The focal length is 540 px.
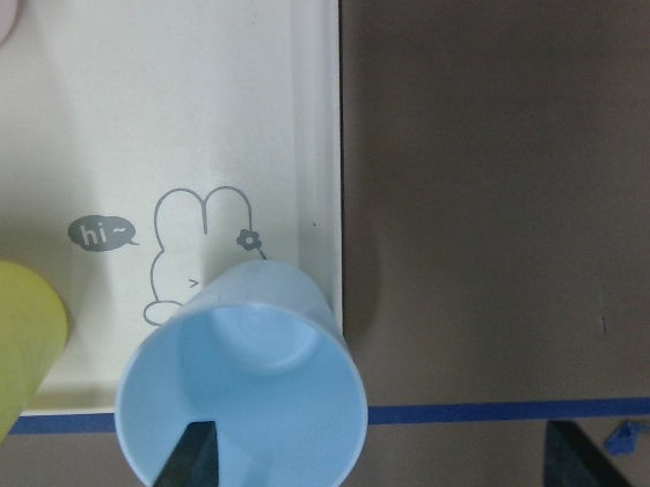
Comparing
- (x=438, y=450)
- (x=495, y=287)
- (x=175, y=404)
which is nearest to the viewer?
(x=175, y=404)

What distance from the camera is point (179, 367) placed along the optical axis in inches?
8.25

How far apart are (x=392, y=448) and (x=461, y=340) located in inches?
2.59

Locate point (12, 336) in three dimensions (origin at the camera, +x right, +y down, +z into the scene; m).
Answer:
(-0.110, 0.033, 0.194)

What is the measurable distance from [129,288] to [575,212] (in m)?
0.20

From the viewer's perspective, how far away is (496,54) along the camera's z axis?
0.733 ft

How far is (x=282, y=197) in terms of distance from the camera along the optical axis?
23.5 cm

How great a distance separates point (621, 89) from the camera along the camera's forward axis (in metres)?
0.23

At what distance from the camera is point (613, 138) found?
0.23 m

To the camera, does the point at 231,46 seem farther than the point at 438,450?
No

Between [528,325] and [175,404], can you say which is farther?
[528,325]

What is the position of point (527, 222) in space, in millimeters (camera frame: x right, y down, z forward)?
(92, -9, 242)

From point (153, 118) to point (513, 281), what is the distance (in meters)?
0.18

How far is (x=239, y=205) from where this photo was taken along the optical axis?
0.23 m

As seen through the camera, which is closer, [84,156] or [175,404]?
[175,404]

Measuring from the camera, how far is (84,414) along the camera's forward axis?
0.853 feet

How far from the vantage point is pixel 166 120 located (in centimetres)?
22.6

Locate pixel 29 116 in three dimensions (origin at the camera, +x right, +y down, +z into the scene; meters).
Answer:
(-0.121, -0.052, 0.225)

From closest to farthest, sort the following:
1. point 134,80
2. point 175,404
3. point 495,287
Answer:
point 175,404
point 134,80
point 495,287

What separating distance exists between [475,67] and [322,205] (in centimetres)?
8.7

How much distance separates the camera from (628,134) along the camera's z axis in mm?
233

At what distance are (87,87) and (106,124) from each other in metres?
0.02

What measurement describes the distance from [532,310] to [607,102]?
0.10 meters
